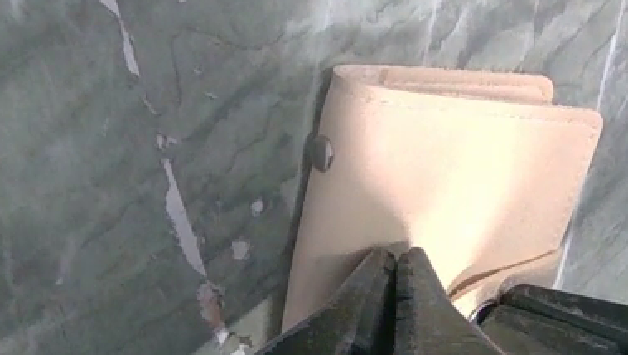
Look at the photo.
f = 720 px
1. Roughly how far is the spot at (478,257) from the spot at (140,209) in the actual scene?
roughly 7.6 cm
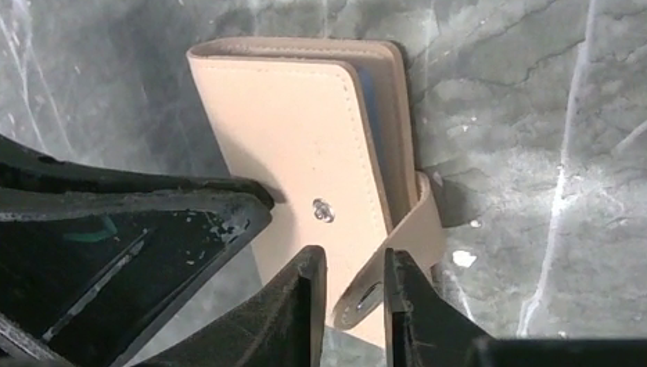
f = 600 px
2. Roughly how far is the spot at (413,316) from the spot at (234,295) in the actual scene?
roughly 21.2 cm
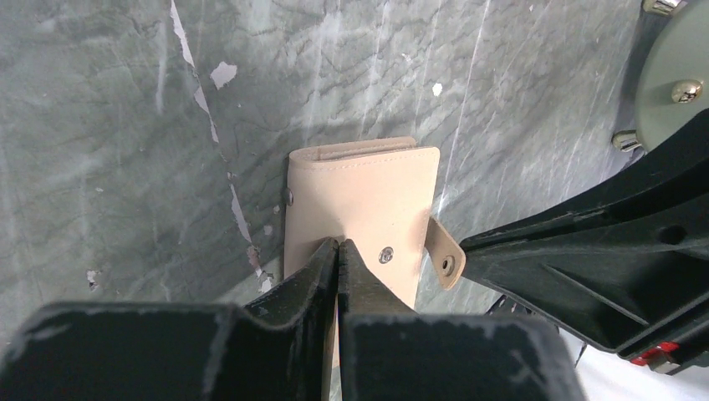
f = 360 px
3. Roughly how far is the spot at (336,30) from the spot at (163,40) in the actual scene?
roughly 6.2 cm
